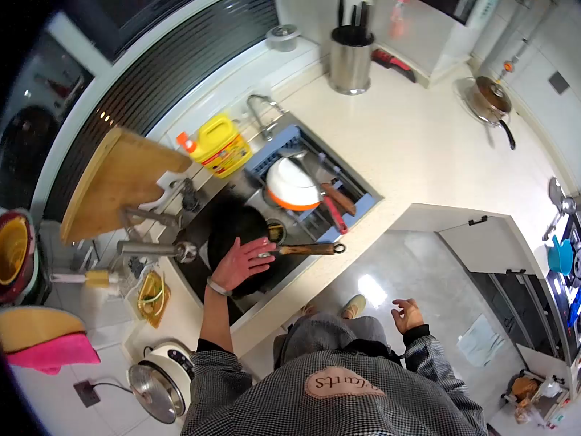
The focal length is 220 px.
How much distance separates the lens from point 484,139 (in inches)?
22.97

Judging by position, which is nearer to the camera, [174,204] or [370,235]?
[370,235]

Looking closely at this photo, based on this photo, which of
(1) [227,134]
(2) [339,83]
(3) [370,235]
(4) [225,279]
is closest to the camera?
(4) [225,279]

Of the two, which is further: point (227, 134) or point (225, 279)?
point (227, 134)

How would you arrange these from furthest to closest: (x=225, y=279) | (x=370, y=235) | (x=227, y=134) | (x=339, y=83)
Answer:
(x=339, y=83) > (x=370, y=235) > (x=227, y=134) > (x=225, y=279)

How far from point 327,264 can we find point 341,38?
678 mm

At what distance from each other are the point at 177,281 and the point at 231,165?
429mm

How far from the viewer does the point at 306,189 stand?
640mm

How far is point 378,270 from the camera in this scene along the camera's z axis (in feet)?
4.378

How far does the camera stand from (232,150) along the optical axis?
0.610 metres

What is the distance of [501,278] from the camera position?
1206mm

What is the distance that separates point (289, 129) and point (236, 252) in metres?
0.462

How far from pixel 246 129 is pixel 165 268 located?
564 millimetres

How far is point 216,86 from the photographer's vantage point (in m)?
0.644

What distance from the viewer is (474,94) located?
54.1 cm

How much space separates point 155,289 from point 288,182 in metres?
0.631

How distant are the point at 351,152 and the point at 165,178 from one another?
57.5cm

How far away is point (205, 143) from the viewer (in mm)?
540

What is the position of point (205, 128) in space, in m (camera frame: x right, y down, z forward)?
(-0.228, -0.231, 0.524)

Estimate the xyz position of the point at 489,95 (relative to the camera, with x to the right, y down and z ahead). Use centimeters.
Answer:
(74.3, -50.7, 51.0)

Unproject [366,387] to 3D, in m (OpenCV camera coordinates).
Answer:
(0.093, 0.227, 0.222)

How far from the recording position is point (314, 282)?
2.025ft
